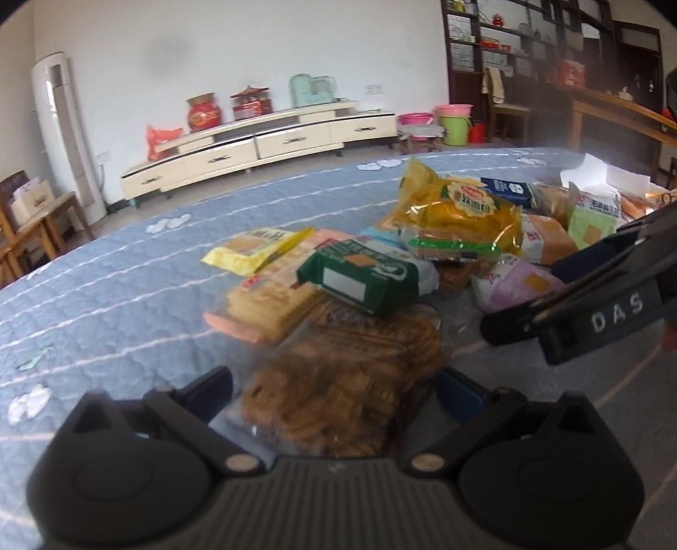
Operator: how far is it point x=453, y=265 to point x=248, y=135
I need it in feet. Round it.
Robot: roughly 8 ft
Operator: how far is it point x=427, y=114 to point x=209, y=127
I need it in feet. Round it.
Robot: roughly 6 ft
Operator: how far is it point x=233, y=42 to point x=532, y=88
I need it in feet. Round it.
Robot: roughly 10 ft
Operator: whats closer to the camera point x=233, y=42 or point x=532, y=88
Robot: point x=233, y=42
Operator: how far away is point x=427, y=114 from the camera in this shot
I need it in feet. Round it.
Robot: roughly 8 ft
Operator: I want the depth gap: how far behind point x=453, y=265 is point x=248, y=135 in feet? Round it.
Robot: roughly 6 ft
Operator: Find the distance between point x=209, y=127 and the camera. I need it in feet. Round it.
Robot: roughly 7 ft
